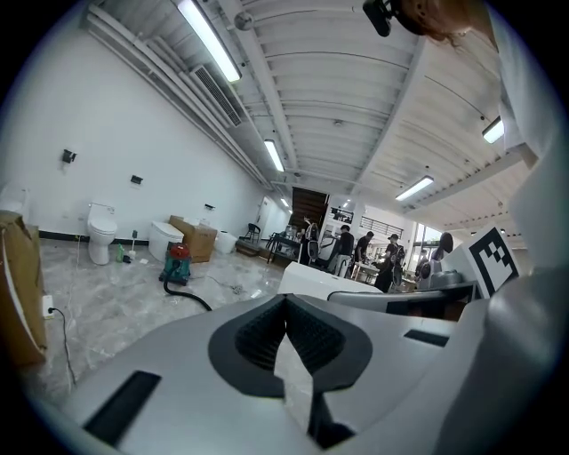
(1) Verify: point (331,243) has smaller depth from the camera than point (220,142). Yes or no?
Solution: no
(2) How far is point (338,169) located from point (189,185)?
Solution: Approximately 11.2 ft.
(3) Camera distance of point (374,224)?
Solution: I'd estimate 12.8 ft.
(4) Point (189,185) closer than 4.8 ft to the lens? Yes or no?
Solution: no
